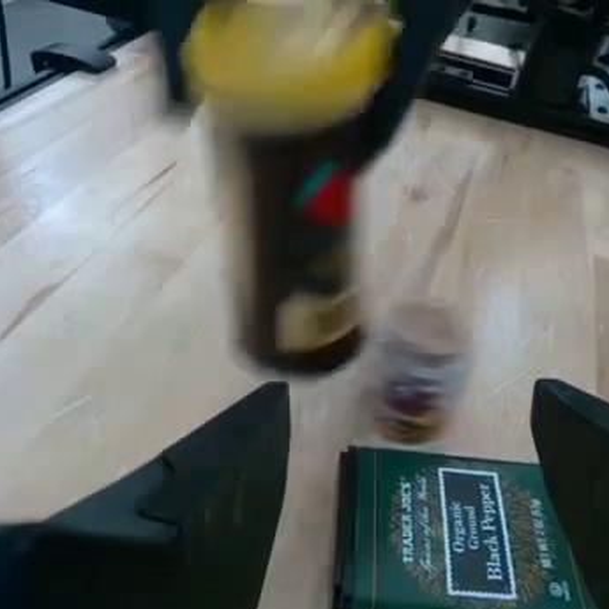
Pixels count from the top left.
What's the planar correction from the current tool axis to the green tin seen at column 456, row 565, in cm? Right by 1.9 centimeters, down by 7.7 centimeters
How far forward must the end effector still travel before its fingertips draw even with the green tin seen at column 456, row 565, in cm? Roughly 4.0 centimeters
